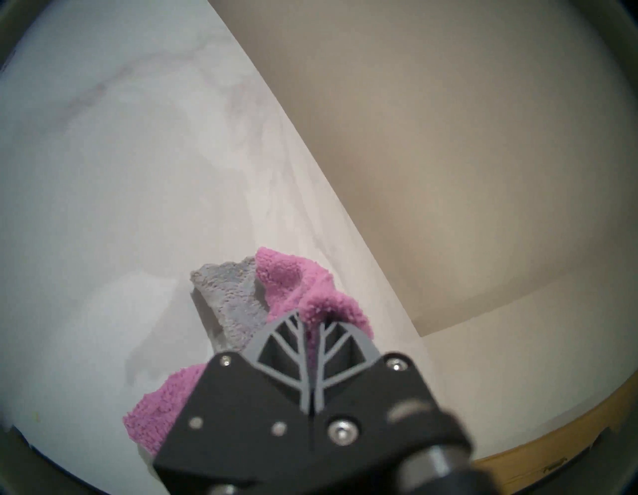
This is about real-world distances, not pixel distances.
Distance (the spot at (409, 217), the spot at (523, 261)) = 49.8 cm
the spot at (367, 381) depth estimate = 6.3 cm
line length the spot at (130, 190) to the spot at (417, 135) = 81.1 cm
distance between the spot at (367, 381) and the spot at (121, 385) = 13.3 cm
